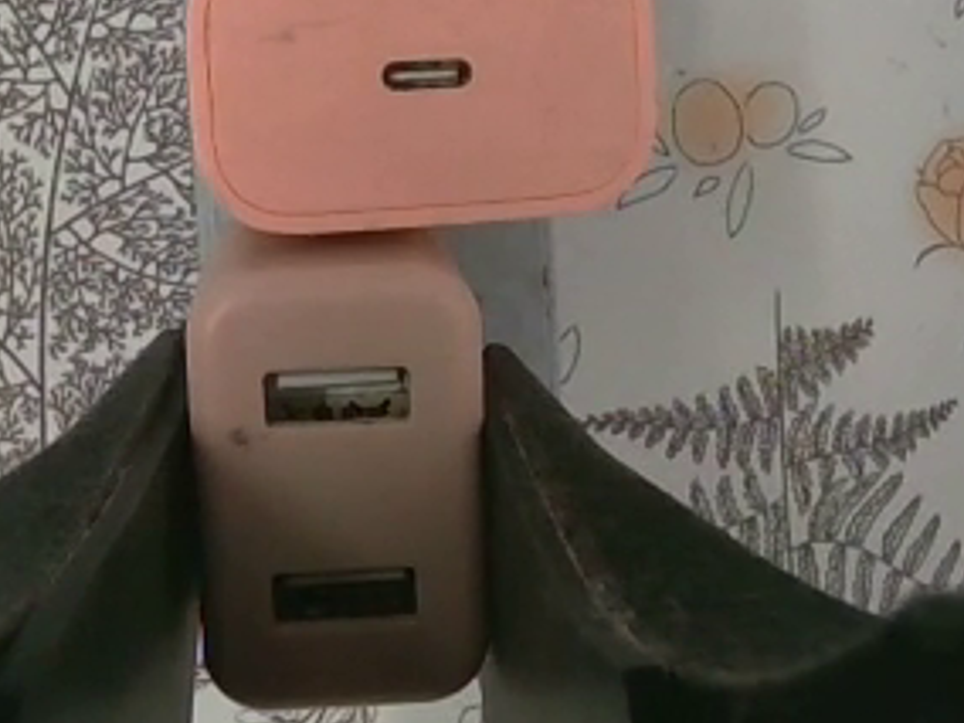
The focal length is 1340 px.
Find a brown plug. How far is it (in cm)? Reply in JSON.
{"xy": [341, 527], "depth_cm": 11.9}
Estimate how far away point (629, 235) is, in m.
0.201
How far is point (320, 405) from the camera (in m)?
0.118
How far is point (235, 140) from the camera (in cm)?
11.8
